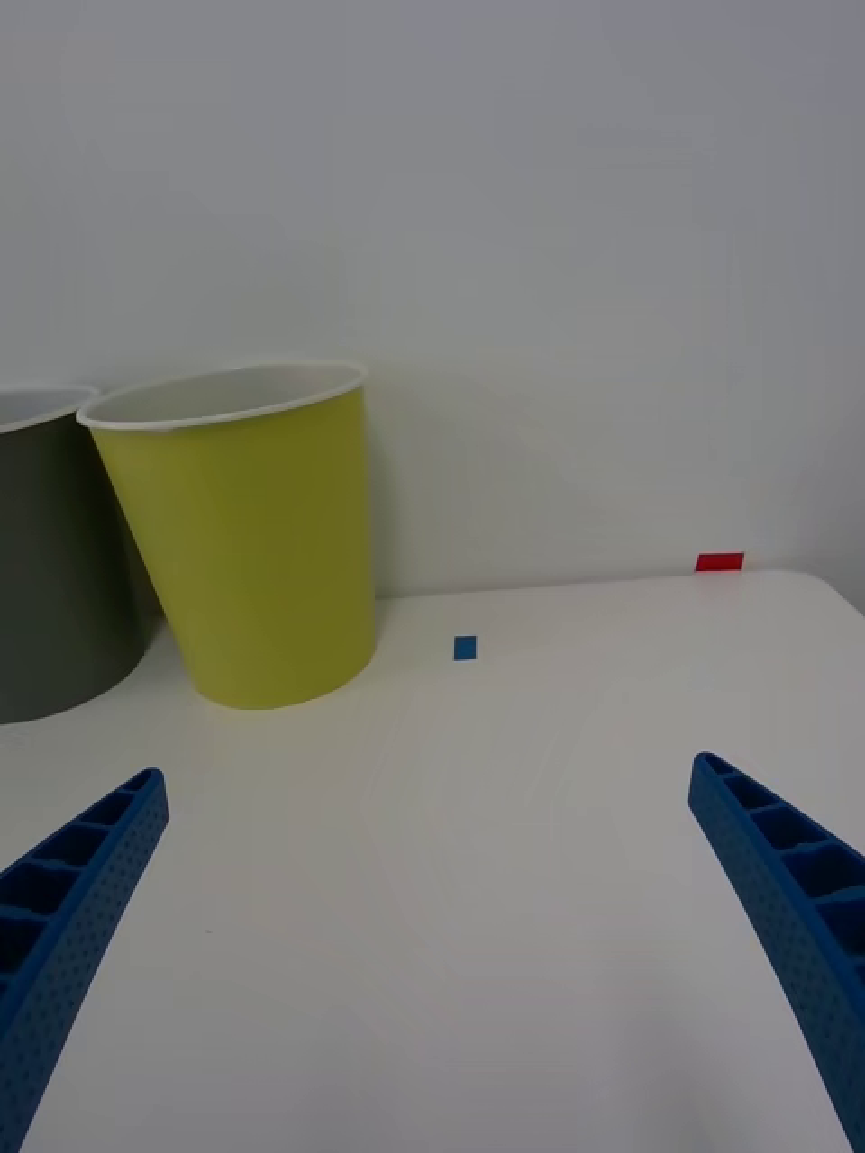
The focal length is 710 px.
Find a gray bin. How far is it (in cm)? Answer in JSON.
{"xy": [54, 559], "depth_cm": 52.0}
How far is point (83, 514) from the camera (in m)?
0.533
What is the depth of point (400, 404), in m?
0.614
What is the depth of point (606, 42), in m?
0.495
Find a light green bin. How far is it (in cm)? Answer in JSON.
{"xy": [253, 541], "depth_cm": 47.1}
